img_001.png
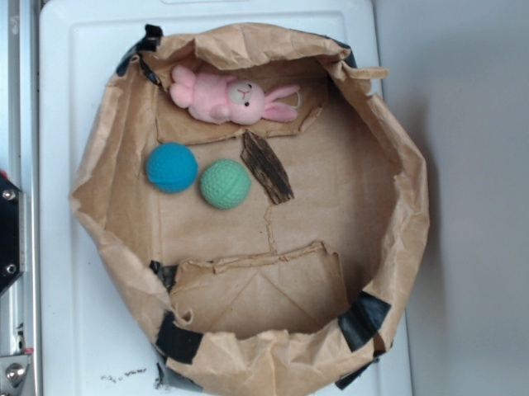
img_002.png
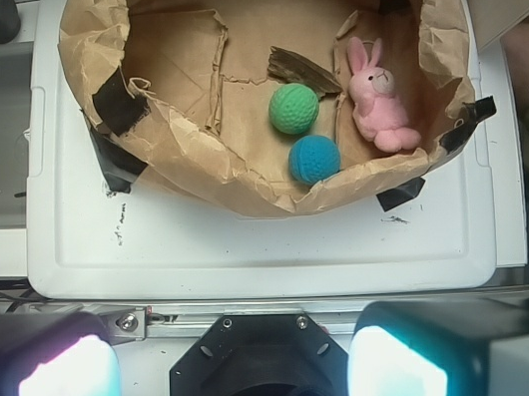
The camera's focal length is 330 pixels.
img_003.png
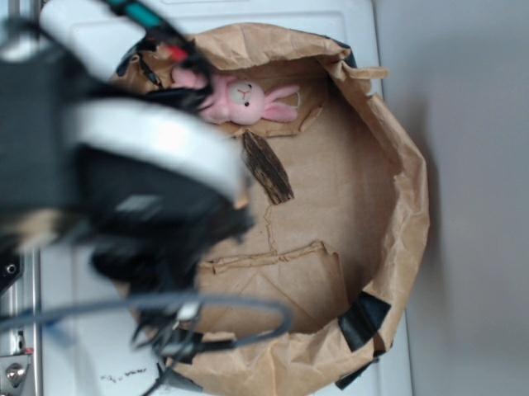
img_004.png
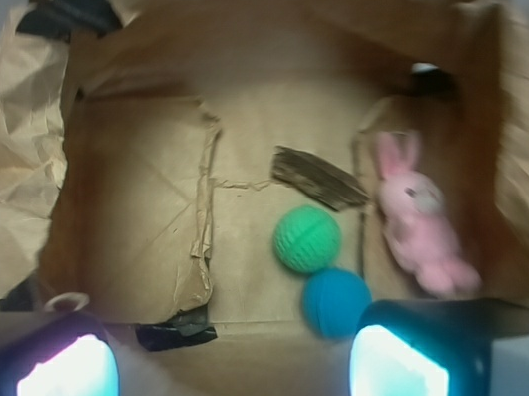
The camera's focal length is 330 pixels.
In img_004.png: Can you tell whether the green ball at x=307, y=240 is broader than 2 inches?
no
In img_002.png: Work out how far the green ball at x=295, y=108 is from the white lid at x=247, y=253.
about 5 inches
